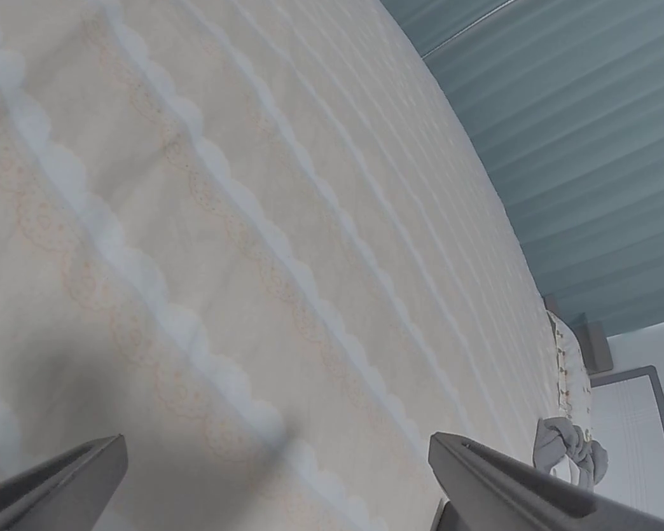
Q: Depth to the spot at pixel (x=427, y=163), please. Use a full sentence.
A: Along the camera's viewing axis, the spot at pixel (x=427, y=163) is 48.6 centimeters out.
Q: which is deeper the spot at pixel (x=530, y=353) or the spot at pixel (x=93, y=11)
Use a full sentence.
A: Of the spot at pixel (x=530, y=353) and the spot at pixel (x=93, y=11), the one sitting further away is the spot at pixel (x=530, y=353).
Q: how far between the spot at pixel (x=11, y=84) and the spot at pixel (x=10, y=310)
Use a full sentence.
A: Taking depth into account, the spot at pixel (x=11, y=84) and the spot at pixel (x=10, y=310) are 9.8 centimeters apart.
